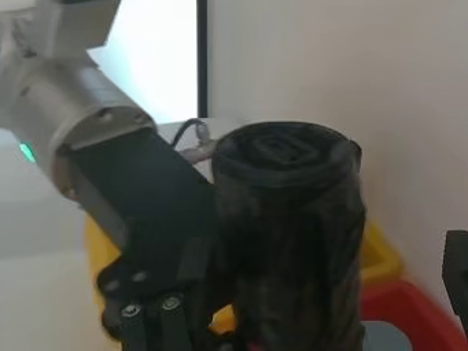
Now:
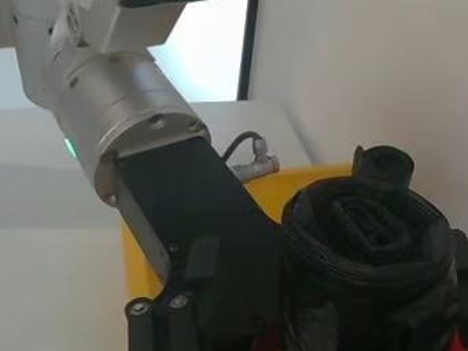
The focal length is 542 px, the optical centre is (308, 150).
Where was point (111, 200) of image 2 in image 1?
[70, 193]
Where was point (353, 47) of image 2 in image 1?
[298, 49]
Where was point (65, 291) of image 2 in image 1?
[41, 313]
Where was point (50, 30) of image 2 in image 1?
out of view
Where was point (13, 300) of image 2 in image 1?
out of view
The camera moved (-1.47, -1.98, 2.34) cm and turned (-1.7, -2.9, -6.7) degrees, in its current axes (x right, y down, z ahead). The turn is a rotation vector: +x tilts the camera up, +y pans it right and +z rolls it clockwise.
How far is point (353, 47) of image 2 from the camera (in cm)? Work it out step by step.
In image 1: (298, 49)
Lens distortion: small
Without the rotation = (298, 49) rotated by (1.7, 2.9, 6.7) degrees = (338, 33)
Disparity in x = 338 - 353 = -15 px
Pixels from centre = 338 - 308 = 30 px
Depth = (focal length * move right - pixels from centre * move ahead) / disparity = (542 * (-1.47) - 30 * 2.34) / (-15) = (-796.74 - 70.2) / (-15) = -866.94 / (-15) = 57.8 cm
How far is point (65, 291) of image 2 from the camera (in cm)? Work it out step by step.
In image 1: (41, 313)
Lens distortion: small
Without the rotation = (41, 313) rotated by (1.7, 2.9, 6.7) degrees = (61, 262)
Disparity in y = 262 - 291 = -29 px
Pixels from centre = 262 - 150 = 112 px
Depth = (focal length * move down - pixels from centre * move ahead) / disparity = (542 * (-1.98) - 112 * 2.34) / (-29) = (-1073.16 - 262.08) / (-29) = -1335.24 / (-29) = 46.0 cm
